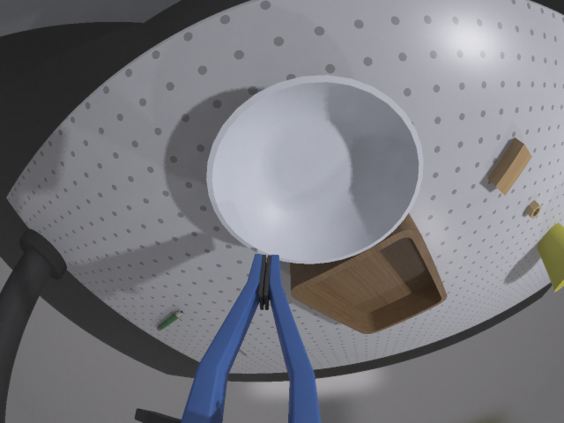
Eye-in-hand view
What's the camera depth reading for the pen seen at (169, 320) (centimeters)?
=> 28.8 cm
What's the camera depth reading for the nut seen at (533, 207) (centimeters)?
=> 15.7 cm
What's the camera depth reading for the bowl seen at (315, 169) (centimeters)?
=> 14.3 cm
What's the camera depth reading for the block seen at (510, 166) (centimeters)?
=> 12.4 cm
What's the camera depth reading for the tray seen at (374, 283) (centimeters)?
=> 22.9 cm
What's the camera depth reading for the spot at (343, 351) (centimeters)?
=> 39.7 cm
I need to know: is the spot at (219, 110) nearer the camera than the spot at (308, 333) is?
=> Yes
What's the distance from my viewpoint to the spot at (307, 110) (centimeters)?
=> 11.6 cm
